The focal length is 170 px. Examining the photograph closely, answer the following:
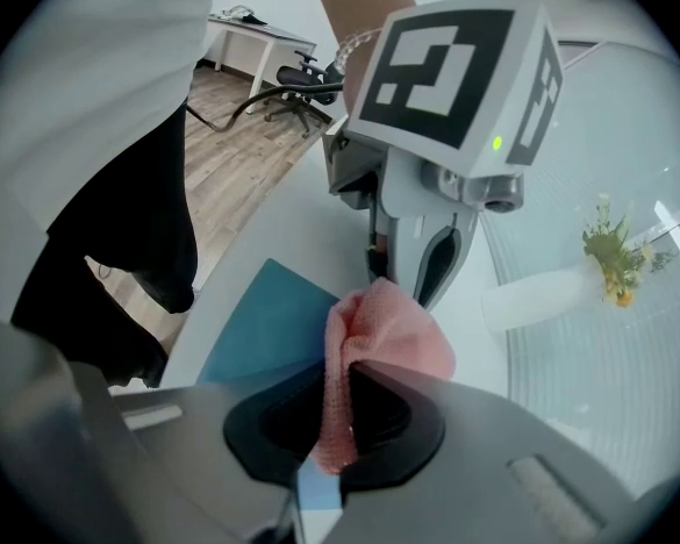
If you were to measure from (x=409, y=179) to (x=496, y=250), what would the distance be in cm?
71.2

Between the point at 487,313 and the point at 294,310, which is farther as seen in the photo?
the point at 487,313

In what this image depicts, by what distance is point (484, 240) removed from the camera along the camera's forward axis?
0.53 meters

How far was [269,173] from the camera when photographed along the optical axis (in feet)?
3.73

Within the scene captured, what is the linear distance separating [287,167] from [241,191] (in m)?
0.45

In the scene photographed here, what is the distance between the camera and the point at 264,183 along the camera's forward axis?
43.06 inches

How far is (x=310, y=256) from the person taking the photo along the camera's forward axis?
140 mm

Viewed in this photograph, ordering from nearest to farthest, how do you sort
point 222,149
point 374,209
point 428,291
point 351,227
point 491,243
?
point 374,209 → point 428,291 → point 351,227 → point 491,243 → point 222,149

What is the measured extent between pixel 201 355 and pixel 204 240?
1001 millimetres

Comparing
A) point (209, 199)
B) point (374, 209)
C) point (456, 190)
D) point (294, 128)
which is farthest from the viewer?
point (294, 128)

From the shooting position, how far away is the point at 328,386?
90 mm

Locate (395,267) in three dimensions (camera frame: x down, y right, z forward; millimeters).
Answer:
(-2, 32, 99)

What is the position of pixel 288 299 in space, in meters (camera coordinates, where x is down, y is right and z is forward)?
(0.018, -0.033, 0.111)

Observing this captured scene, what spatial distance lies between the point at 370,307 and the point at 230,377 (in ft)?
0.30

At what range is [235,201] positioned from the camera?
95.1 centimetres

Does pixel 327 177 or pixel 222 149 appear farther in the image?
pixel 222 149

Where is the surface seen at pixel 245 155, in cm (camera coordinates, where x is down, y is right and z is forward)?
(-88.8, -70.9, 108.5)

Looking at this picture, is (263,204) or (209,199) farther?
(209,199)

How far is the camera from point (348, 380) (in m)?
0.09

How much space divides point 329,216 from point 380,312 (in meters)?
0.10

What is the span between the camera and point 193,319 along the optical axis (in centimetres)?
8.5

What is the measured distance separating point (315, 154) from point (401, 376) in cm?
23.5

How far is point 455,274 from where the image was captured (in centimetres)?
13.6
